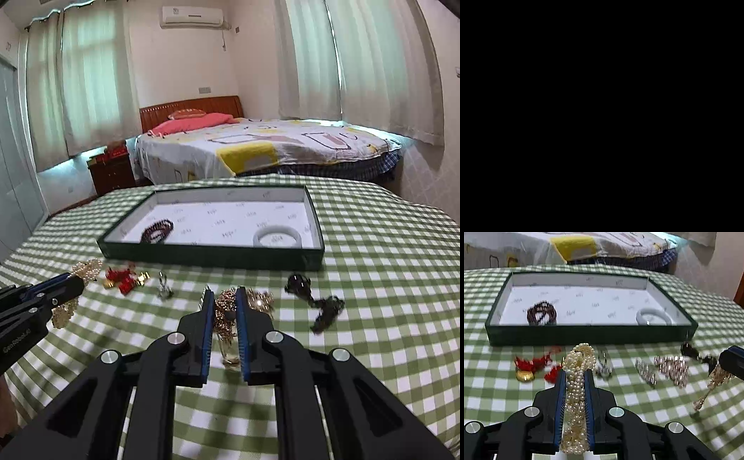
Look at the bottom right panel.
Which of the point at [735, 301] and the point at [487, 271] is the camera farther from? The point at [735, 301].
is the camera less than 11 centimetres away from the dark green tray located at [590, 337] No.
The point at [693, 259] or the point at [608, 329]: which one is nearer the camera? The point at [608, 329].
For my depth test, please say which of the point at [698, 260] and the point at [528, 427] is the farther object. The point at [698, 260].
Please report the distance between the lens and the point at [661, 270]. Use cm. 154.8 centimetres.
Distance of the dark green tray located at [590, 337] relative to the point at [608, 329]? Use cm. 2.7 centimetres.
